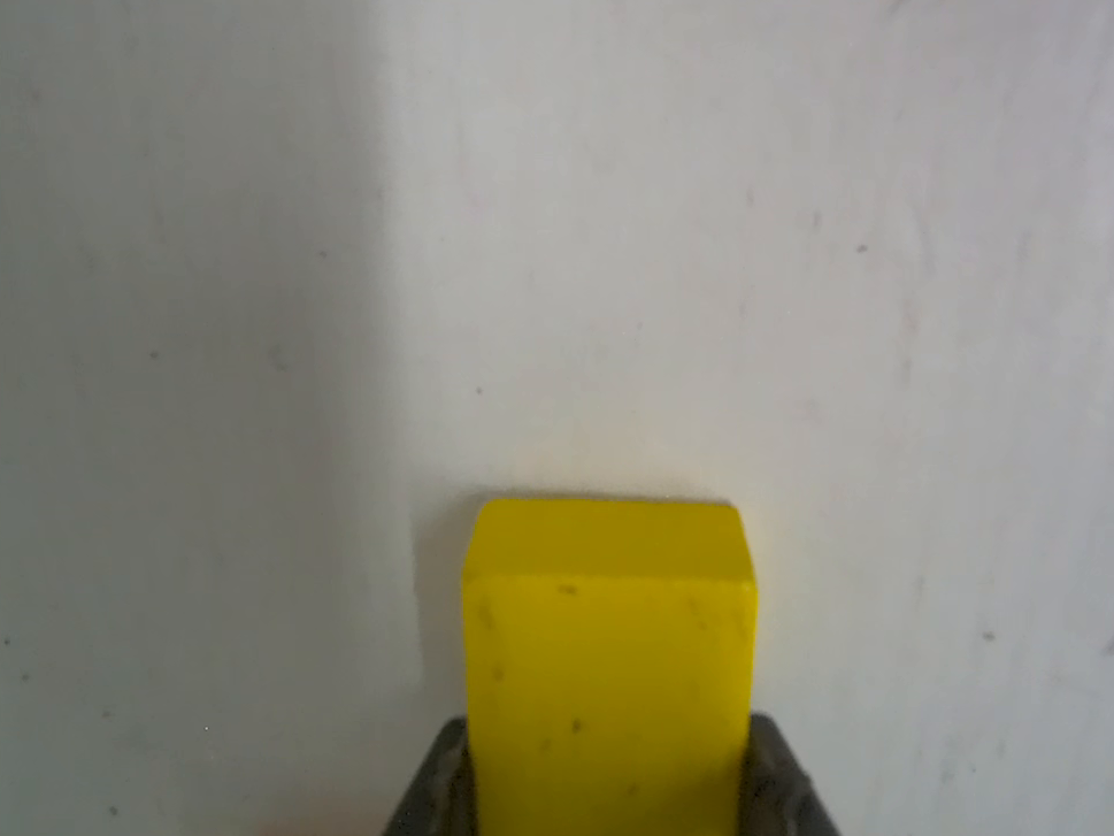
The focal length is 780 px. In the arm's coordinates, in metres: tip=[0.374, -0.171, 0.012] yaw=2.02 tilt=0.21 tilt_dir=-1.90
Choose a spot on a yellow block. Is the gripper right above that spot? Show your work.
Yellow block: pixel (602, 651)
Where the gripper would land: (615, 754)
Offset right in the picture ≈ 0.000 m
Offset up in the picture ≈ 0.022 m
Picture right, in the arm's axes = (cos(yaw), sin(yaw)) = (cos(2.02), sin(2.02)) = (-0.434, 0.901)
Picture up, in the arm's axes = (-sin(yaw), cos(yaw)) = (-0.901, -0.434)
Move = offset right × picture right + offset up × picture up = 0.000 × (-0.434, 0.901) + 0.022 × (-0.901, -0.434) = (-0.020, -0.010) m
Target = tip + move = (0.374, -0.171) + (-0.020, -0.010) = (0.354, -0.181) m
Length of the move = √((-0.020)² + (-0.010)²) = 0.022 m
Lined up (within 0.02 m)? 0.022 ≥ 0.02, so no
